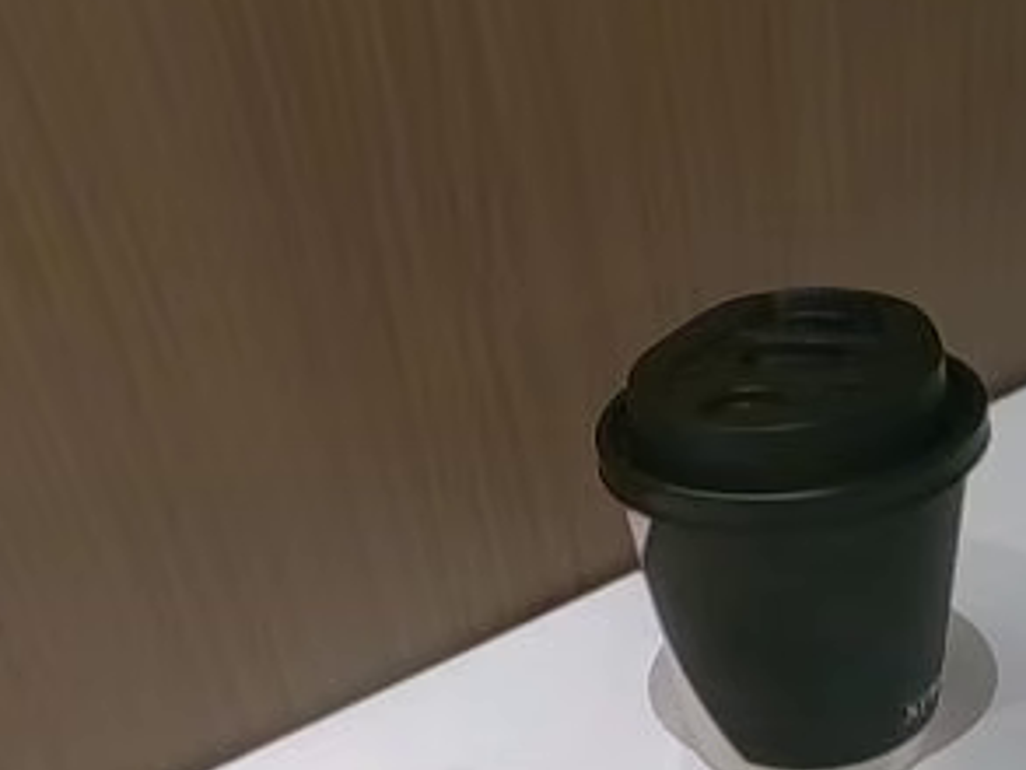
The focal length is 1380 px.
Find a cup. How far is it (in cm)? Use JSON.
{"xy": [789, 446], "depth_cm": 29.1}
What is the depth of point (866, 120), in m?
0.440
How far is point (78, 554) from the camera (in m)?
0.375
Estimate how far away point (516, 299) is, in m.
0.407
